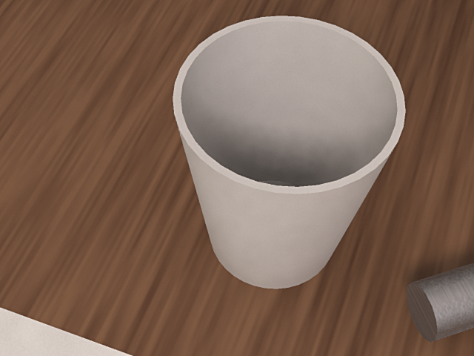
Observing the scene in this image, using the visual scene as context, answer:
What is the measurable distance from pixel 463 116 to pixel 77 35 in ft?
0.74

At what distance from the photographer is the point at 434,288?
31.7 centimetres

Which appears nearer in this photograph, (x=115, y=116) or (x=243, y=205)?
(x=243, y=205)

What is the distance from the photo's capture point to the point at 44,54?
42.4 centimetres

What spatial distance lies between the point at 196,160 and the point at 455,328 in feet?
0.45

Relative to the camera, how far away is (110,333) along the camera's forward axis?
0.33 m

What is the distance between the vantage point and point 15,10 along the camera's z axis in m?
0.44

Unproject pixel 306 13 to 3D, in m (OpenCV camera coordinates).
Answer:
(0.042, -0.100, 0.448)

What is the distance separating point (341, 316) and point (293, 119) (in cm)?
9.2

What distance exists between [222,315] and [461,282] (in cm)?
10.6

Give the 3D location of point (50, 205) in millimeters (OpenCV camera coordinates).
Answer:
(-92, 14, 366)

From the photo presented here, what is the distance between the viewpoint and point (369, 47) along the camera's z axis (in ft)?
0.96

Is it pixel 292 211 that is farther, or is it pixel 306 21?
pixel 306 21

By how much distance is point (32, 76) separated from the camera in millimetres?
414

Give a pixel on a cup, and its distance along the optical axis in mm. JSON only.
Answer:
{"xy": [284, 134], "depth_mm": 349}

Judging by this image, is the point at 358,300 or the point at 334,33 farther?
the point at 358,300

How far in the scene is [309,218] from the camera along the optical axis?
0.27m

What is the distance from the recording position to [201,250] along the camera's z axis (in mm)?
354
